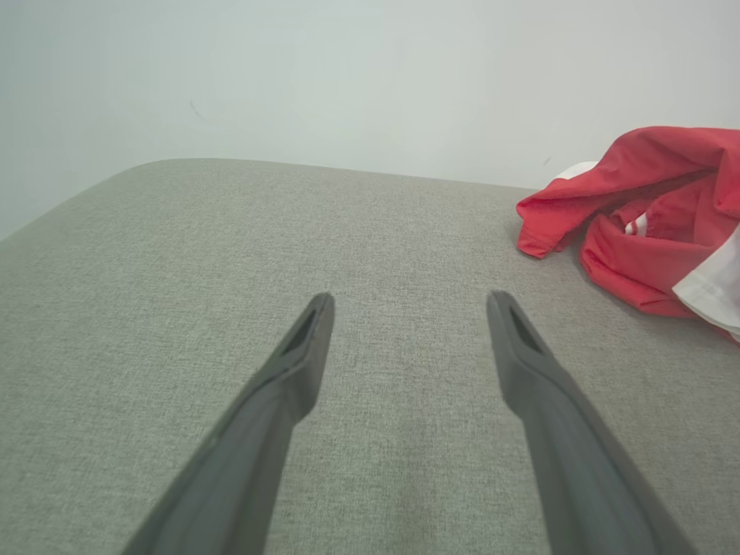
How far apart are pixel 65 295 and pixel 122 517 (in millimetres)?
168

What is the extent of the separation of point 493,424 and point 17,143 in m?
0.928

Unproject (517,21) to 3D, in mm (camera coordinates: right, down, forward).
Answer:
(219, -383, 541)

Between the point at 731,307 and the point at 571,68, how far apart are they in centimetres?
50.6

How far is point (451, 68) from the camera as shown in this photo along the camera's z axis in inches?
22.95

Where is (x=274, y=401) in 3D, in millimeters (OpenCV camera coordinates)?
(-19, 25, 75)

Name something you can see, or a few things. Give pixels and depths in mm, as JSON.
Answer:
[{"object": "garment", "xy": [721, 238], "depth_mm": 205}]

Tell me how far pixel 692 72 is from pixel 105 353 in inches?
32.87

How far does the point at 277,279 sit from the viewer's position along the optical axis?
10.85 inches

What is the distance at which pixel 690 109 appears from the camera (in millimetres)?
571

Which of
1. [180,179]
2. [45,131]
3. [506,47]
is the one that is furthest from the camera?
[45,131]

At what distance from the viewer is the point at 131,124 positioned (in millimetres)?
668

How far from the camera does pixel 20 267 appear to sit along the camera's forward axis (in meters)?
0.292

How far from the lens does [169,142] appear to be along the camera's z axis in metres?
0.680

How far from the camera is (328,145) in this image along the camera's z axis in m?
0.659

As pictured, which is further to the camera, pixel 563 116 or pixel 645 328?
pixel 563 116

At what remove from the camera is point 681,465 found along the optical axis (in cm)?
17.6

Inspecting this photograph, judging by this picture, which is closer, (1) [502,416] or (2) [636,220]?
(1) [502,416]
